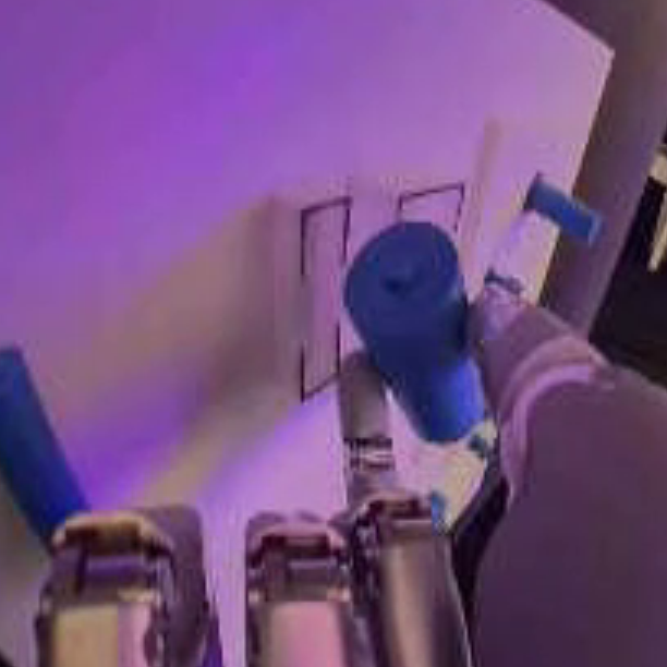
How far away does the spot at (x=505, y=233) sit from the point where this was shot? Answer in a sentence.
The image puts the spot at (x=505, y=233) at a depth of 24.2 cm.

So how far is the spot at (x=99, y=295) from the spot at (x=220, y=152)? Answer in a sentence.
The vector from the spot at (x=99, y=295) to the spot at (x=220, y=152) has a length of 4.0 cm.

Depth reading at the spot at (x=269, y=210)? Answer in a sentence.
Looking through the camera, the spot at (x=269, y=210) is about 13.1 cm away.

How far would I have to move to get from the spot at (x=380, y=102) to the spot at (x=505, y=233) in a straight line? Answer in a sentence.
Taking depth into account, the spot at (x=380, y=102) and the spot at (x=505, y=233) are 12.9 cm apart.

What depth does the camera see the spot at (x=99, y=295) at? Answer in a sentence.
The estimated depth of the spot at (x=99, y=295) from the camera is 10.3 cm.

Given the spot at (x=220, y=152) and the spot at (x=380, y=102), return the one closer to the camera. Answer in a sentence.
In the depth comparison of the spot at (x=220, y=152) and the spot at (x=380, y=102), the closer one is the spot at (x=220, y=152).

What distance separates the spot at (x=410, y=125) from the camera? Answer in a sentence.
Seen from the camera, the spot at (x=410, y=125) lies at a depth of 15.8 cm.

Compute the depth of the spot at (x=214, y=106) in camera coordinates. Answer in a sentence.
Seen from the camera, the spot at (x=214, y=106) lies at a depth of 10.8 cm.

